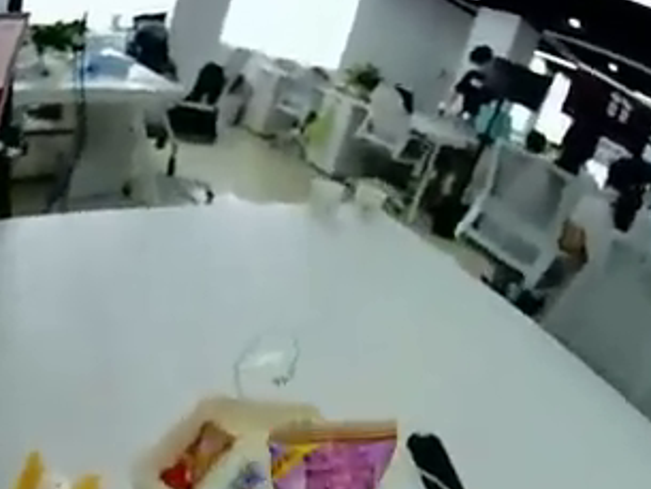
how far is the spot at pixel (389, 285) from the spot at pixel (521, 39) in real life approx. 610.1 cm
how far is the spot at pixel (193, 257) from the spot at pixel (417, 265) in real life approx. 47.0 cm
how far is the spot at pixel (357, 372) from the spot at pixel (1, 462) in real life approx. 43.5 cm
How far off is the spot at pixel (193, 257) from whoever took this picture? approx. 71.1 cm
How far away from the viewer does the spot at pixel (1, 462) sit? approx. 29.3 cm
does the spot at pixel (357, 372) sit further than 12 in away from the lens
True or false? true
